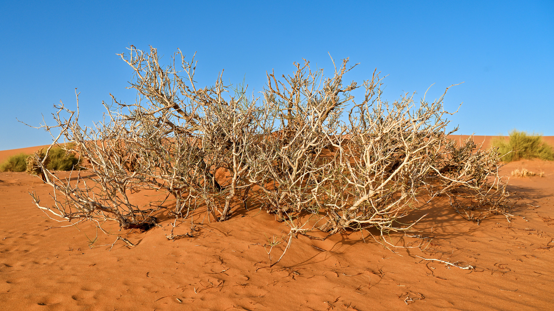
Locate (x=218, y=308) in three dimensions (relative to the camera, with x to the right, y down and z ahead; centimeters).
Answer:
(-56, 147, 285)

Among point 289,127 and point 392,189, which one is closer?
point 392,189

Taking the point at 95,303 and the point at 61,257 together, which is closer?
the point at 95,303

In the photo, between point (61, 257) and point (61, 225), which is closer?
point (61, 257)

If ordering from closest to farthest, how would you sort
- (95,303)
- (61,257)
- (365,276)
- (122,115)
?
(95,303), (365,276), (61,257), (122,115)

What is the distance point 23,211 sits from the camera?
7.05 metres

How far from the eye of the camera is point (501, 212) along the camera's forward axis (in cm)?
601

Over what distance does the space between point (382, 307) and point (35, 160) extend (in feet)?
44.8

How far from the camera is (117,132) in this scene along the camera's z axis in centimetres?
504

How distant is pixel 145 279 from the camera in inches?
134

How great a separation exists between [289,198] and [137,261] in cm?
246

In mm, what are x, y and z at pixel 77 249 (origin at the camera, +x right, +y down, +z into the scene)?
(-3099, 1461, 4598)

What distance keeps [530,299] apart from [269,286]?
267cm

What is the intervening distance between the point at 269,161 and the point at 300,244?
1.29 meters

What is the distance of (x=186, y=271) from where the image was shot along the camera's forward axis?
3561 mm

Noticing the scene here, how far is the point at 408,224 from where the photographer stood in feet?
16.1

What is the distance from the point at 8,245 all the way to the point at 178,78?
3.95 meters

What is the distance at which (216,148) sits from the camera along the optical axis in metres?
5.13

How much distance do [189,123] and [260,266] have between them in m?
2.85

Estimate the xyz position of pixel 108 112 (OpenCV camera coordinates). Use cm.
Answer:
(-275, -71, 484)

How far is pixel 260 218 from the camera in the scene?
5.16m

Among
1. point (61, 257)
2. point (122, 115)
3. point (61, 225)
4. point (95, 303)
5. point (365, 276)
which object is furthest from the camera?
point (61, 225)

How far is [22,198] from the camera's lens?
8531mm
